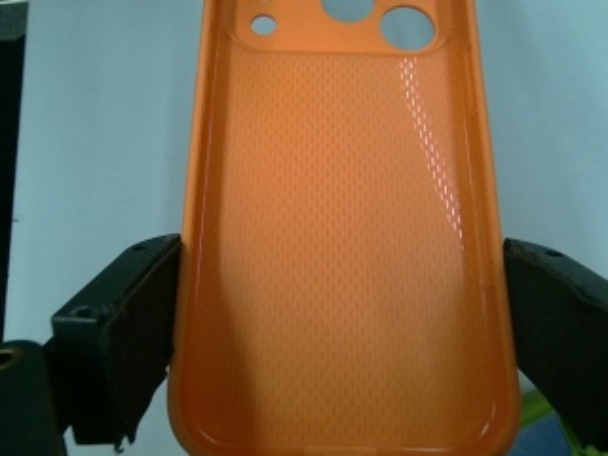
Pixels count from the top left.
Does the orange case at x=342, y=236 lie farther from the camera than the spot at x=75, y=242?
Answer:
No
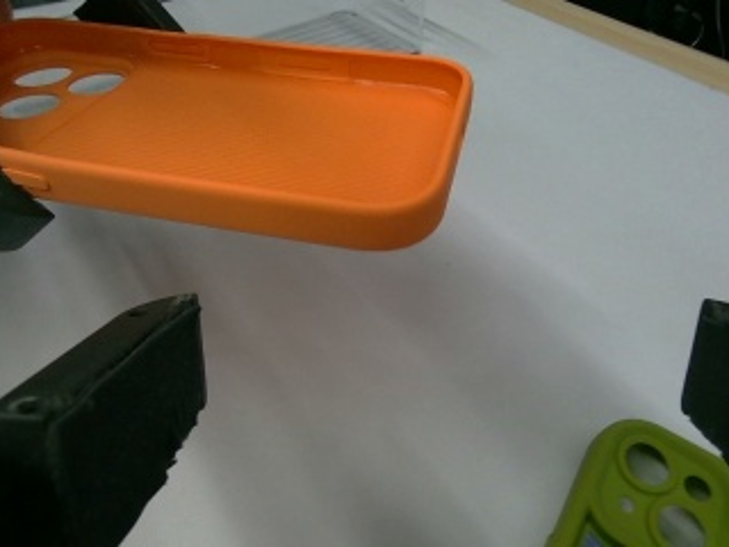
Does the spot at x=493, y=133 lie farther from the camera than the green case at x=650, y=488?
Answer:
Yes
